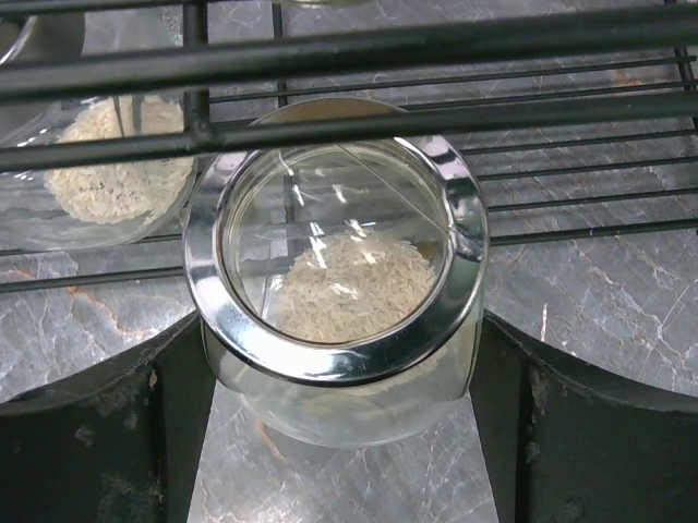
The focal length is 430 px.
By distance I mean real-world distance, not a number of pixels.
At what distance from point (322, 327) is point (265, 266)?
0.023 m

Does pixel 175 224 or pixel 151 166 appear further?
pixel 175 224

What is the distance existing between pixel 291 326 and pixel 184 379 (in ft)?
0.105

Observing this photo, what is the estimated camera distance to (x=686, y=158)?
217mm

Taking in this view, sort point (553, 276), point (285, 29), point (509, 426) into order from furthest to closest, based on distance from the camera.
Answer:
point (285, 29)
point (553, 276)
point (509, 426)

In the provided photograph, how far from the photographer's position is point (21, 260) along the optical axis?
21.8 centimetres

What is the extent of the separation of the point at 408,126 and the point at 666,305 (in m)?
0.207

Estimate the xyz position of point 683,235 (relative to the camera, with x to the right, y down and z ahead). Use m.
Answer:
(0.174, -0.014, 0.218)

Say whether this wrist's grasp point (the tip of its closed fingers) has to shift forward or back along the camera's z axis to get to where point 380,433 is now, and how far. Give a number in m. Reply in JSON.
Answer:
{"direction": "back", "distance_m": 0.025}

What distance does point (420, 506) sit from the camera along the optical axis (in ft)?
0.650

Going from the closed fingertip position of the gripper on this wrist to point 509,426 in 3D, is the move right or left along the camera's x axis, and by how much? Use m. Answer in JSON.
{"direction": "right", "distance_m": 0.042}

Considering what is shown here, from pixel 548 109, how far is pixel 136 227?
18.0cm

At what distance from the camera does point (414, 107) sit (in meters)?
0.230

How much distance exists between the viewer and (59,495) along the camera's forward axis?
6.4 cm

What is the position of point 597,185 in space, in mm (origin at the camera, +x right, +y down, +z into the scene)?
(131, -40, 221)

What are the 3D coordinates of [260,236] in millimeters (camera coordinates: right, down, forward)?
(-24, -7, 116)

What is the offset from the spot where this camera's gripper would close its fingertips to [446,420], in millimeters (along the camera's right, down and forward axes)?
(50, 58, 55)

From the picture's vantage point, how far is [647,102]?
0.262 feet

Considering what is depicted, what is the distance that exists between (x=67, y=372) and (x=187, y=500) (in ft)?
0.449

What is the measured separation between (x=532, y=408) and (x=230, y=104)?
208 mm

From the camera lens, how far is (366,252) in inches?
4.51

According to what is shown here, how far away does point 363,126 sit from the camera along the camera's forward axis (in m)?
0.078

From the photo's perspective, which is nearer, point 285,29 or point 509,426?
point 509,426

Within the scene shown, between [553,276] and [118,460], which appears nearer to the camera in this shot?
[118,460]

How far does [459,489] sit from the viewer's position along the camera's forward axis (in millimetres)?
199

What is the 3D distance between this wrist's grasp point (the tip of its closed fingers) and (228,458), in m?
0.107

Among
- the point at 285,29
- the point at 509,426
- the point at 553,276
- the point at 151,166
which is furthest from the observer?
the point at 285,29
